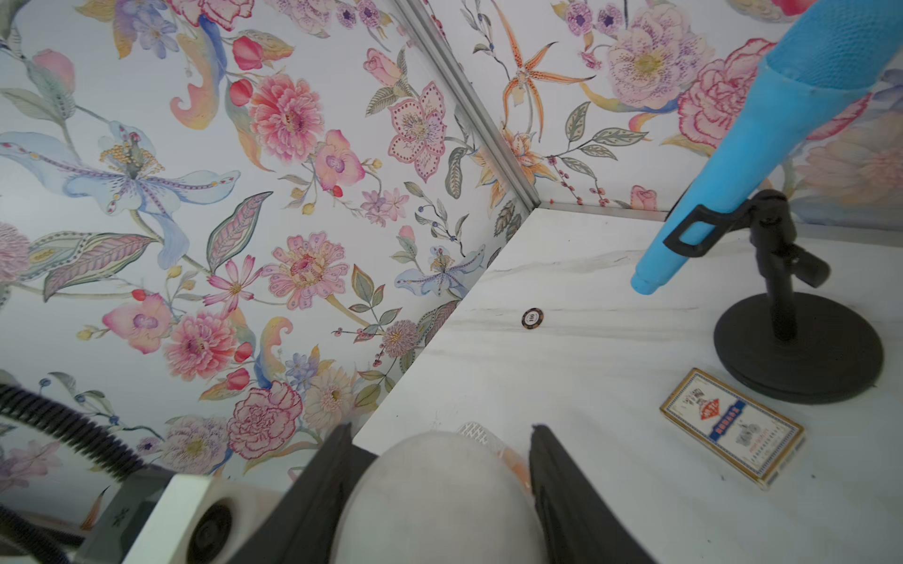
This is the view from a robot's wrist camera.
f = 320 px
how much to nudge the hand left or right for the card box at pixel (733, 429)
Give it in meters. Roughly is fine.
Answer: right by 0.27 m
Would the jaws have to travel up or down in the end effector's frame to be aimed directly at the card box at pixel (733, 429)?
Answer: down
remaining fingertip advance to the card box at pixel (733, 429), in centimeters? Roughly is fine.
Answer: 14 cm
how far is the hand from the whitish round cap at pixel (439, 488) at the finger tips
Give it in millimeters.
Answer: 18 mm
